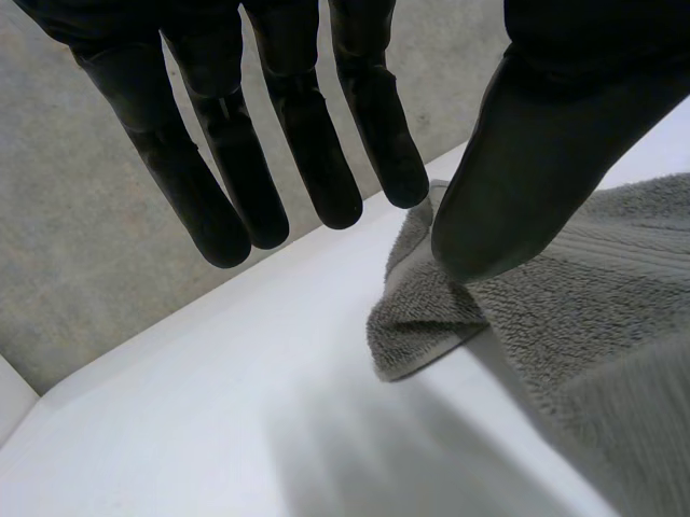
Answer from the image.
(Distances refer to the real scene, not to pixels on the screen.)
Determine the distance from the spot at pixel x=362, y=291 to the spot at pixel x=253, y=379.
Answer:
141 millimetres
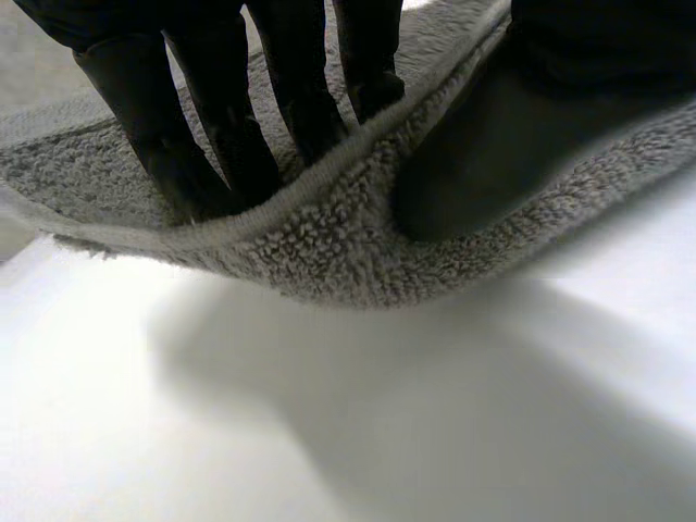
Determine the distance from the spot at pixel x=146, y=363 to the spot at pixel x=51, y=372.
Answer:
88 millimetres
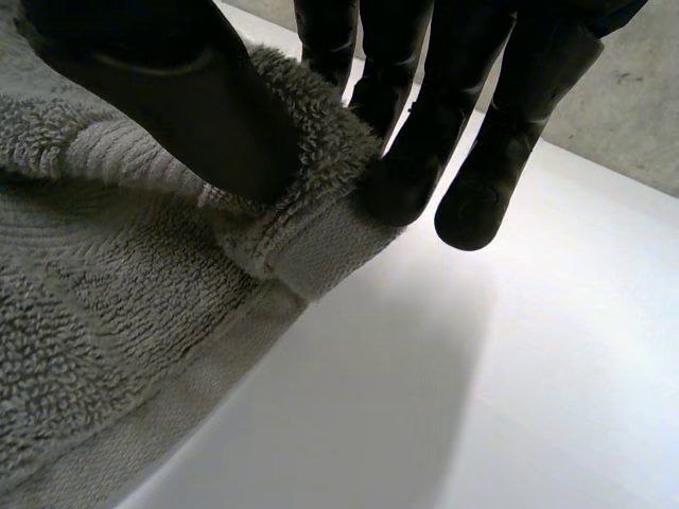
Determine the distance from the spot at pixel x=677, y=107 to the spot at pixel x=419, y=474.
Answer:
604 millimetres
